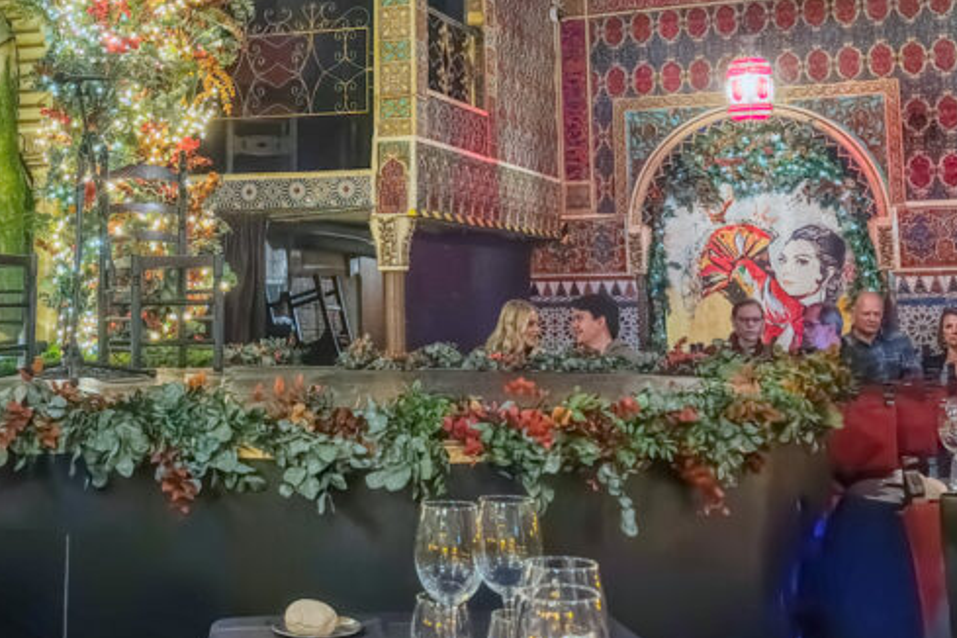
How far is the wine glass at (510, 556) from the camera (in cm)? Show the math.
Edge pixels: (507, 494), (510, 601)
Real size ≈ 17.2 cm
Size in the image = √((510 − 507)² + (601 − 494)²) = 107 px
Focal length ≈ 1280 px
Depth = focal length × real size ÷ size in the image = 1280 × 17.2 ÷ 107 = 205.8 cm
